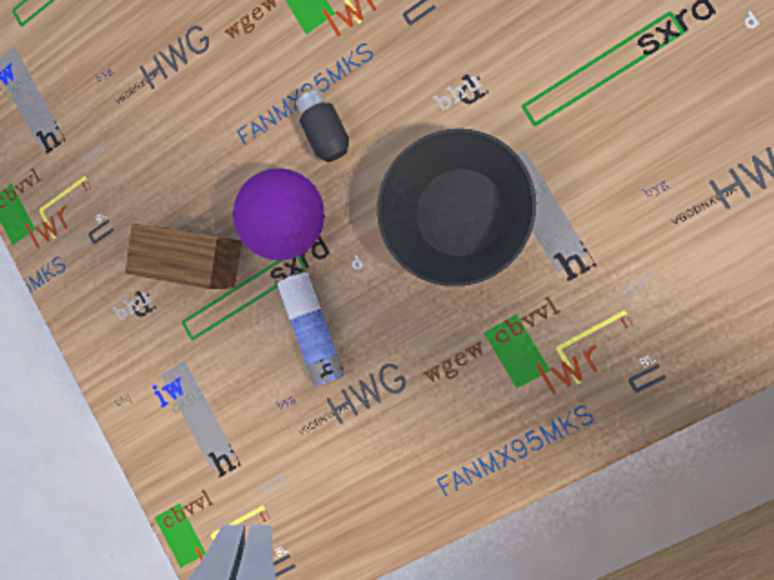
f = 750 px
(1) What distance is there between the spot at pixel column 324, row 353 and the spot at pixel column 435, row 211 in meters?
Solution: 0.111
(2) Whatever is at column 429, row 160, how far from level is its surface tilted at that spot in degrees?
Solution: 64
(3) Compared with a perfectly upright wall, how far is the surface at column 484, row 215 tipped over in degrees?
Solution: 90
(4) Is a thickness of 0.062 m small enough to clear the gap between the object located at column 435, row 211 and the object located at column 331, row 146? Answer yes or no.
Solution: No.
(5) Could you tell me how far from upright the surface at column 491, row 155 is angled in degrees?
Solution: 25
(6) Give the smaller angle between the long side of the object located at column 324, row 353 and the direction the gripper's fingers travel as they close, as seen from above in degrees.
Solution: 68
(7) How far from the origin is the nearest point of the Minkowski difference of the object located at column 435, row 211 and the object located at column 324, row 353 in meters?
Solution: 0.063
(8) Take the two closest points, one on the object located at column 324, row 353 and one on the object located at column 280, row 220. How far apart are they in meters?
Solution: 0.011
